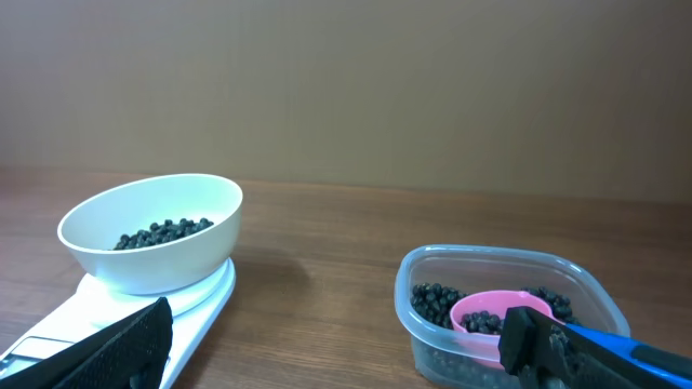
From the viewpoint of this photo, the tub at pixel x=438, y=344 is 24 cm away.
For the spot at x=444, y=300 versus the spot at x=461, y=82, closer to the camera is the spot at x=444, y=300.
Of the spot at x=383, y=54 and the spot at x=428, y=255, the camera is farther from the spot at x=383, y=54.
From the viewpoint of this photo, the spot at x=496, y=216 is 53 cm away.
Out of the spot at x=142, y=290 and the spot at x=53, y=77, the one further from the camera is the spot at x=53, y=77.
